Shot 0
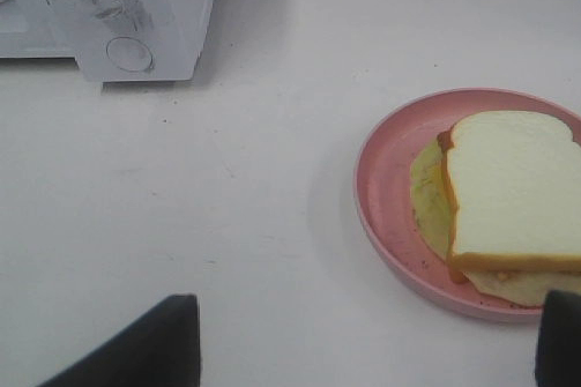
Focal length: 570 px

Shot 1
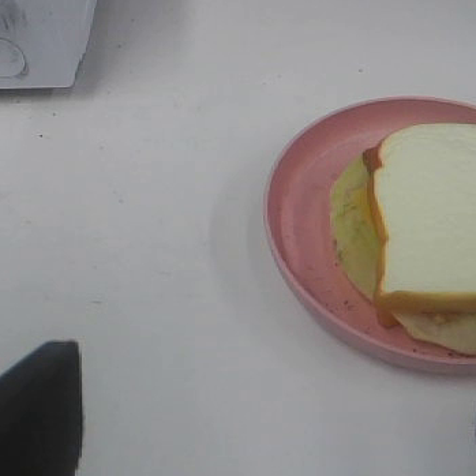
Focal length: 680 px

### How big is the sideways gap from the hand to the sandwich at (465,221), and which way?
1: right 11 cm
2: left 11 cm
1

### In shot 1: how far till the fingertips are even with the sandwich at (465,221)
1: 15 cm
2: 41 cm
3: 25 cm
3

